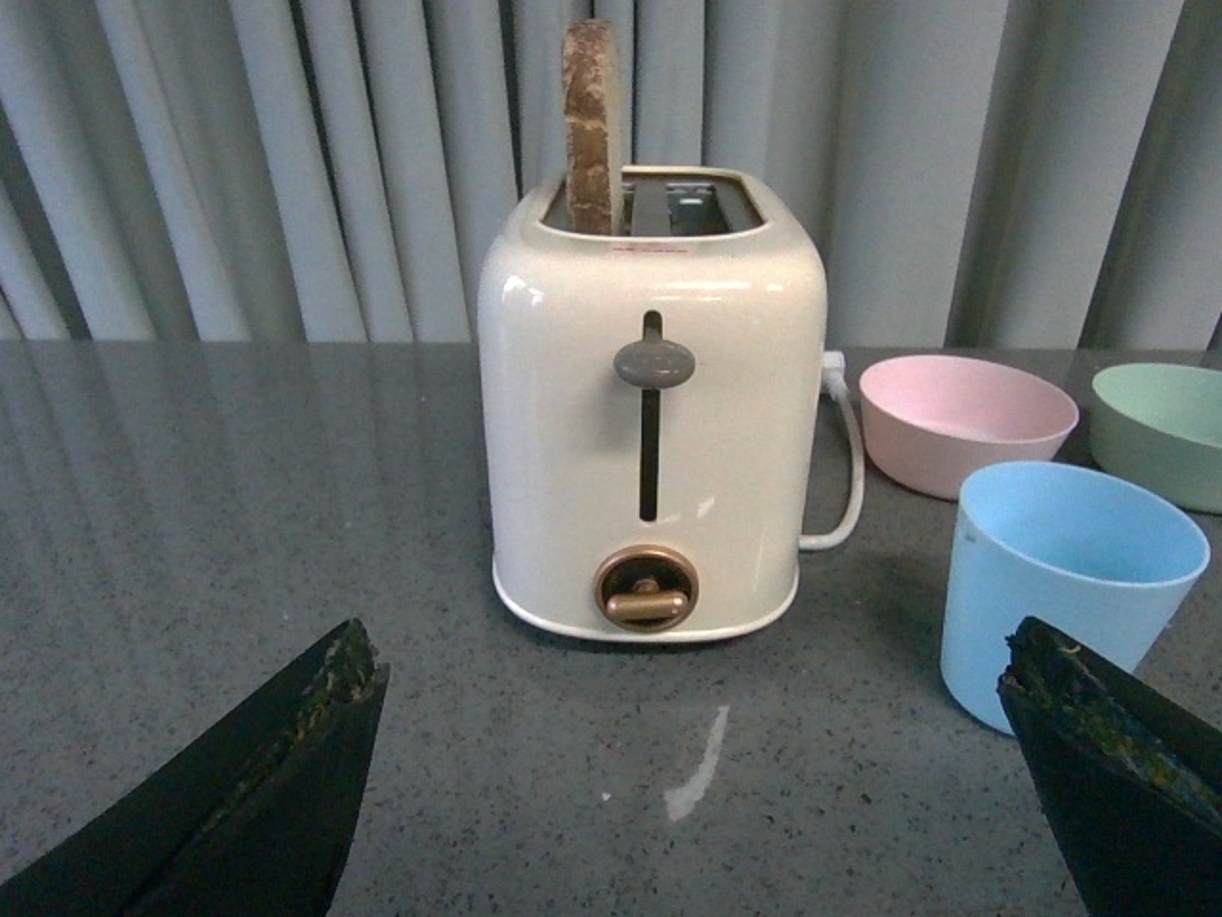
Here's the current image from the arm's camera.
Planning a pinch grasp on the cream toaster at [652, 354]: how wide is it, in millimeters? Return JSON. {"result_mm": 114}
